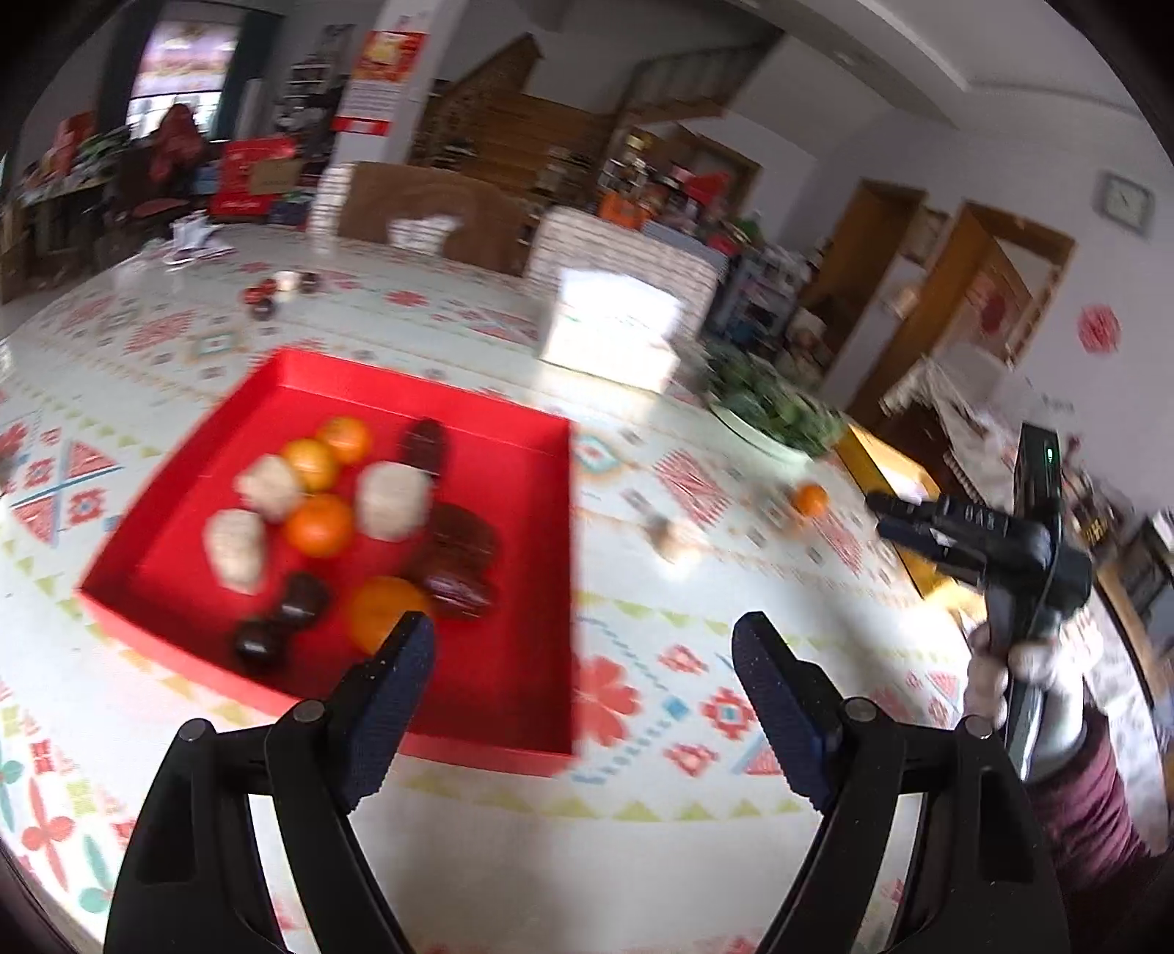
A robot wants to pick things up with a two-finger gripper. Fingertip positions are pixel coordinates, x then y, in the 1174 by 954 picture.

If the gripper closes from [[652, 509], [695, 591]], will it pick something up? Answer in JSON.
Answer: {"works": true}

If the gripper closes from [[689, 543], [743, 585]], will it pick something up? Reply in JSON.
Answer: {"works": false, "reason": "finger_hits_object"}

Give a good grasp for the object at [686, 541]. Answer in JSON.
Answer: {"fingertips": [[649, 526], [706, 569]]}

